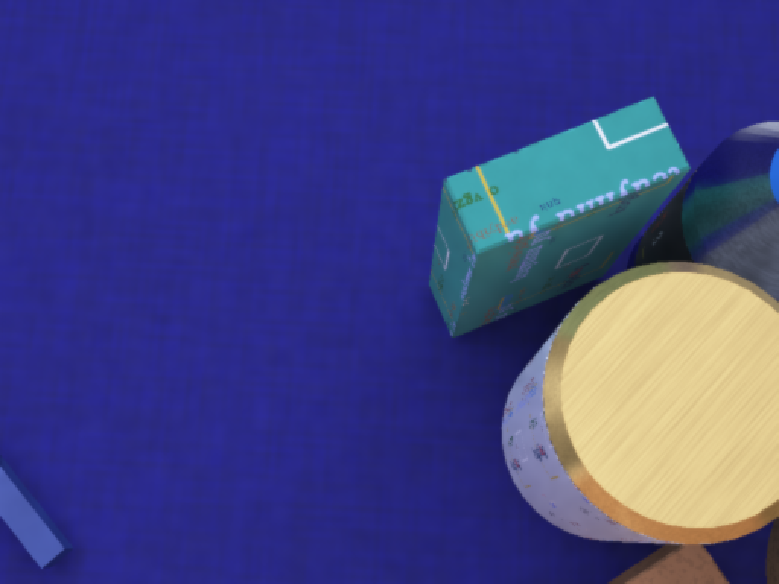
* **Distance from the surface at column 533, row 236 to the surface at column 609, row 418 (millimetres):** 52
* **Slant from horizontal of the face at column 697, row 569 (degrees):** 0
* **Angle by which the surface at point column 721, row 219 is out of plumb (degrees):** 31
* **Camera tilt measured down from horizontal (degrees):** 76
